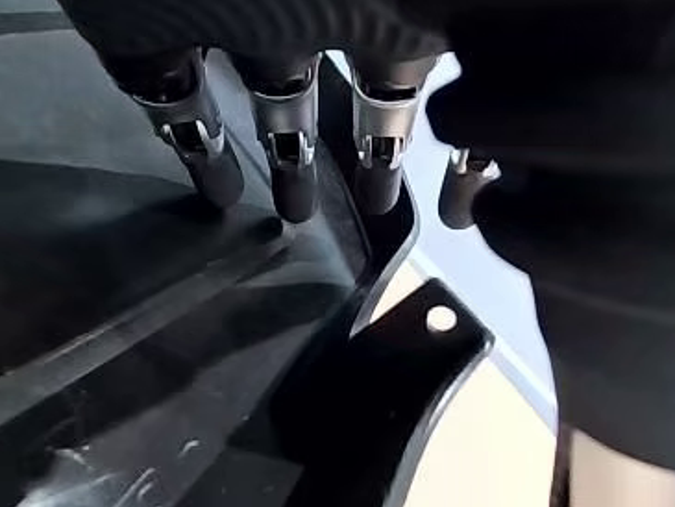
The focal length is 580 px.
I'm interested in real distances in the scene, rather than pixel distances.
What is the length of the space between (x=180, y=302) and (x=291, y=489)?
0.05 metres

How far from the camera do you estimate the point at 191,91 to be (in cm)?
12.7

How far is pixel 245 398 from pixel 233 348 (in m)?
0.01

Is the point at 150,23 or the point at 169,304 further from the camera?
the point at 169,304

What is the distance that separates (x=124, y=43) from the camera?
89 millimetres

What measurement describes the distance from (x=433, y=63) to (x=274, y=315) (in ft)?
0.24

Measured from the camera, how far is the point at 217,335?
0.476 feet

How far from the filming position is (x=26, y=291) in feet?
0.41

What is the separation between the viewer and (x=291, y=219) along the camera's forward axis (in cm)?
17.5

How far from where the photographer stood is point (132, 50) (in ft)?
0.30

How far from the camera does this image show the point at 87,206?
14.6 cm

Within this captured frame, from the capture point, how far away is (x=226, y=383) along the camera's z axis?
0.454 ft

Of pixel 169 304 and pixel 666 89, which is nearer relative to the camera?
pixel 666 89

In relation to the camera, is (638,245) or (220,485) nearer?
(638,245)

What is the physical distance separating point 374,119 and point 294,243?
0.06m

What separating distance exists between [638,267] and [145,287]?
115mm

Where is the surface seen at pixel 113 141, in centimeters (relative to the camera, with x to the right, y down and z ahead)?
(-6.1, -3.0, 16.4)

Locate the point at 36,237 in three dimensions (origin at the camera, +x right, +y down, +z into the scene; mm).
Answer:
(-69, -3, 134)

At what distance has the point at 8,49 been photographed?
159 mm

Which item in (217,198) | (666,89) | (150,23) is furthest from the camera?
(217,198)

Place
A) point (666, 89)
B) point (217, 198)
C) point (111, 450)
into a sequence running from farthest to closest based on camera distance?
1. point (217, 198)
2. point (111, 450)
3. point (666, 89)

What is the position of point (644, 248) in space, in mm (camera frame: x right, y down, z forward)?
(29, 0, 56)

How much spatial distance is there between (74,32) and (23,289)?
8.8 cm
